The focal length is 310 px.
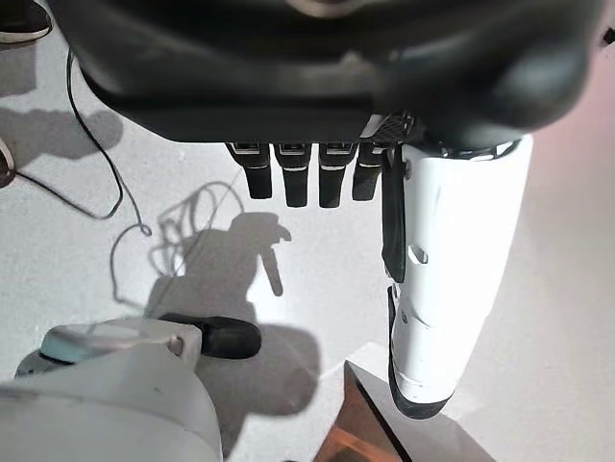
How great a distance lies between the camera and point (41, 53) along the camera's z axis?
59.8 cm

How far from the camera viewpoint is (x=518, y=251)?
74.5cm

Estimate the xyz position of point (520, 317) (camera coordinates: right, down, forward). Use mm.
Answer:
(467, 206, 714)

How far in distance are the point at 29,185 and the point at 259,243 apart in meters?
0.418

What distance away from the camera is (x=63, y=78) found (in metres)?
0.598

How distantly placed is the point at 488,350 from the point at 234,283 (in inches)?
22.18

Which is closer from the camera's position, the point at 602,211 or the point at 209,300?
the point at 209,300

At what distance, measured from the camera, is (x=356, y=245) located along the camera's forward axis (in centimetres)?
66.4

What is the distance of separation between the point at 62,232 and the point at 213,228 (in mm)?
255

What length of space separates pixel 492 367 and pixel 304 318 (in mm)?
431

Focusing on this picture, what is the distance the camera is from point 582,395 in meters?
0.716

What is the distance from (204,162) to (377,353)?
518mm

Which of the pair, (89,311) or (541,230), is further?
(541,230)

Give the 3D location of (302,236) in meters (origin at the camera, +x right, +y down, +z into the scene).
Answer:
(-0.028, 0.019, 0.641)

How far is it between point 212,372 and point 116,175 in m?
0.404

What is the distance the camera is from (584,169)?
828mm

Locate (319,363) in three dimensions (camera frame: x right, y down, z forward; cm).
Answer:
(0.7, 26.3, 60.4)

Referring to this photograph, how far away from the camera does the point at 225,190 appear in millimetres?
625

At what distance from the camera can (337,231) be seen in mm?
660

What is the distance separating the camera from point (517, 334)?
27.79 inches

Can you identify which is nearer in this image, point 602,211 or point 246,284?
point 246,284
